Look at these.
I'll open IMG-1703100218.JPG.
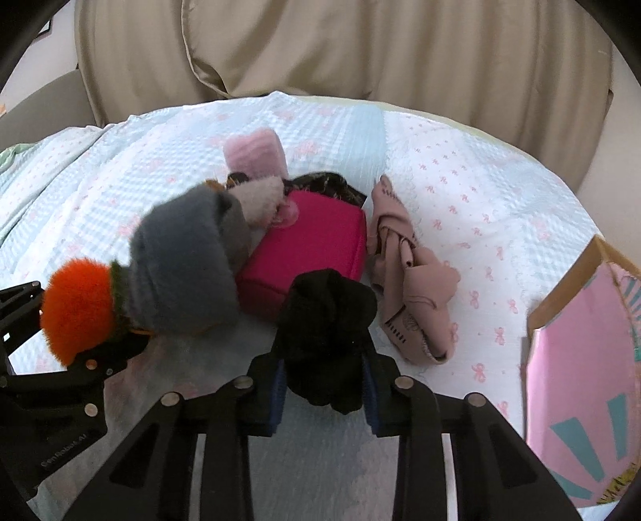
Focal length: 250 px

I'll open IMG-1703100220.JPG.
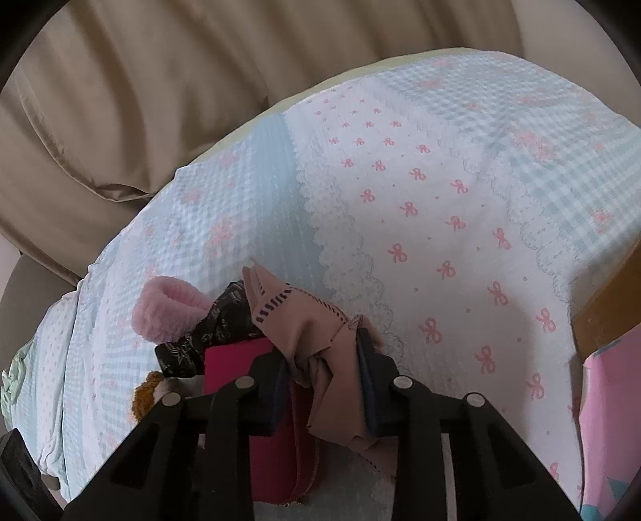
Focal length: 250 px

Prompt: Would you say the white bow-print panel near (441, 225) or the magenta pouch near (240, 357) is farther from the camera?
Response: the white bow-print panel

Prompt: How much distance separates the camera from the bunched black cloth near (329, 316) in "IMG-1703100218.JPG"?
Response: 3.4 inches

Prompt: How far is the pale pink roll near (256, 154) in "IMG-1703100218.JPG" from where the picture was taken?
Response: 6.8 inches

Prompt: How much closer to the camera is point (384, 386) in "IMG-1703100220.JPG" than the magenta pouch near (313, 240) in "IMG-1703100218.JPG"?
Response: 2.4 inches

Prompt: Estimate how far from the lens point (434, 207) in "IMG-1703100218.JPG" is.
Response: 8.8 inches

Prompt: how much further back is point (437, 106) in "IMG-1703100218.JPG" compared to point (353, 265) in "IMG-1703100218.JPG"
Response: 14.3 inches

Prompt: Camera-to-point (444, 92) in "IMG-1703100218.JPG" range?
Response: 18.2 inches

